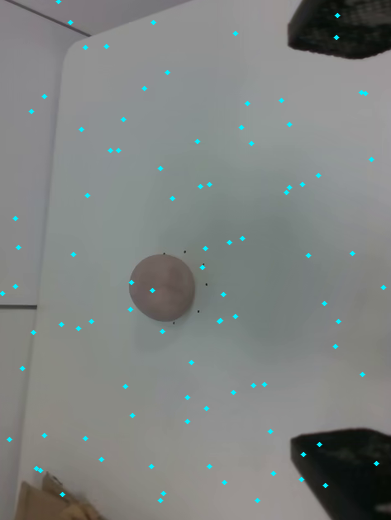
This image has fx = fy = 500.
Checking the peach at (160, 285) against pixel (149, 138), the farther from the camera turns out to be pixel (149, 138).
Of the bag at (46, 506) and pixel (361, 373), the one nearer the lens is pixel (361, 373).
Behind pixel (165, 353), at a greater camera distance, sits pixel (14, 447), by 18 cm.
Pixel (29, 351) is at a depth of 70 cm.
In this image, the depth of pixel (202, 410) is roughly 48 cm.
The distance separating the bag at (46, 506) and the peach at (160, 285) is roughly 31 cm.
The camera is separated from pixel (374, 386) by 38 cm.
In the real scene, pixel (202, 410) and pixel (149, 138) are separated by 29 cm, point to point.
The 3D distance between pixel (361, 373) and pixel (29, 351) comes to 48 cm.
